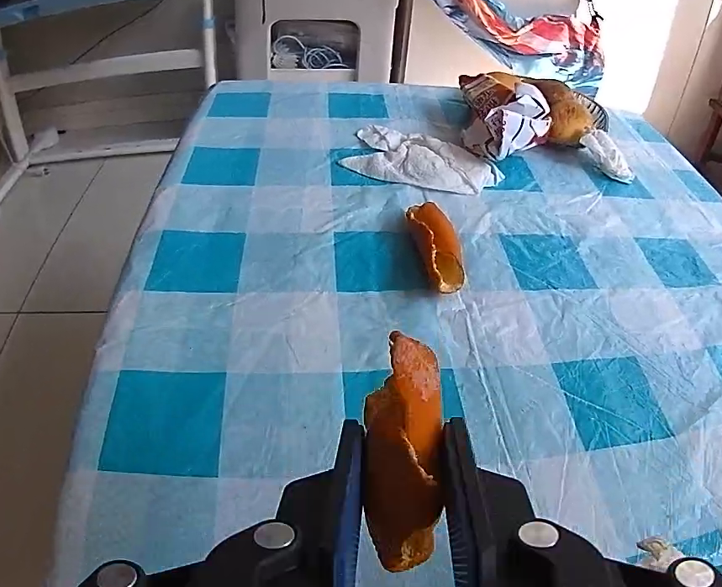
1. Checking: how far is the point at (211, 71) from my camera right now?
Maybe 110.0 centimeters.
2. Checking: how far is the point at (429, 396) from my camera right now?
Maybe 11.8 centimeters.
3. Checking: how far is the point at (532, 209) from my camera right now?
Maybe 36.5 centimeters.
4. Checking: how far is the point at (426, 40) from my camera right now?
Maybe 107.7 centimeters.
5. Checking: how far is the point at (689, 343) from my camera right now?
Maybe 27.0 centimeters.
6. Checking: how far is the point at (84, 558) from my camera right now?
Maybe 16.5 centimeters.
